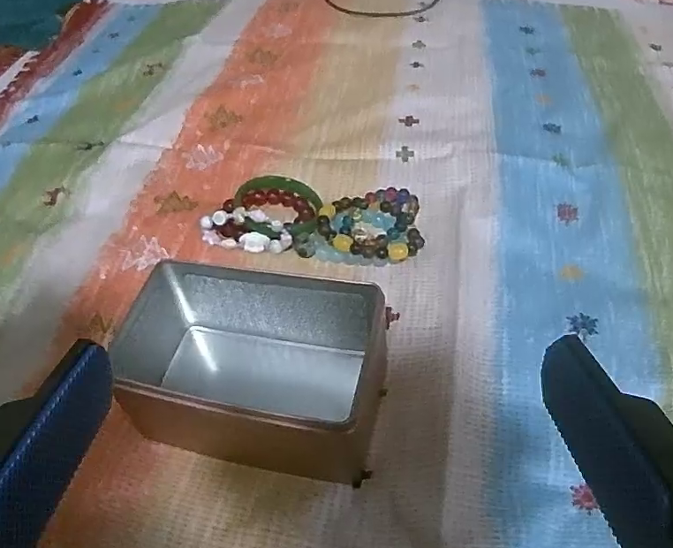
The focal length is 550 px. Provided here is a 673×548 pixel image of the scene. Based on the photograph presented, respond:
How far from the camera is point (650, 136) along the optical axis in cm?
46.6

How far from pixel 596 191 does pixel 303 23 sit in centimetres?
44.7

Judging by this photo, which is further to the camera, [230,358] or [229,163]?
[229,163]

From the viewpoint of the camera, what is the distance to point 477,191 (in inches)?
17.02

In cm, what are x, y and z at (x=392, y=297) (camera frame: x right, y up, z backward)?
(3.9, -1.6, -37.6)

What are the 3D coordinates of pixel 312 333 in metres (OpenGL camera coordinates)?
(-0.015, -0.038, -0.340)

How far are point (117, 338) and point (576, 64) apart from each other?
56.4 cm

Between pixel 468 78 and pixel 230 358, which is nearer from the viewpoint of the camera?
pixel 230 358

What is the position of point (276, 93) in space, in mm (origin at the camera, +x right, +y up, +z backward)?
(-66, 193, -560)

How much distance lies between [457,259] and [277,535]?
0.227 metres

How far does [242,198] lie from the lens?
0.451 meters

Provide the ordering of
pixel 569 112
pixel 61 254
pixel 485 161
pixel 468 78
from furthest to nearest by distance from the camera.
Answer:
1. pixel 468 78
2. pixel 569 112
3. pixel 485 161
4. pixel 61 254

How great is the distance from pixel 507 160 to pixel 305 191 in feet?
0.587

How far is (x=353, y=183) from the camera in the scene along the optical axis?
45.6 centimetres

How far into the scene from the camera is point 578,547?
24.4cm

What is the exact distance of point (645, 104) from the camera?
0.503 metres

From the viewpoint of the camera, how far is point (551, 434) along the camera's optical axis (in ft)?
0.966

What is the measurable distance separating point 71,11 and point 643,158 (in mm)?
863

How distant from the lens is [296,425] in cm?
24.7

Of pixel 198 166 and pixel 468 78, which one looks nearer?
pixel 198 166

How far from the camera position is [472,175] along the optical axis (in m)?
0.445

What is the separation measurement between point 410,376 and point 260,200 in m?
0.206

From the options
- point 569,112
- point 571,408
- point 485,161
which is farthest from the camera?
point 569,112
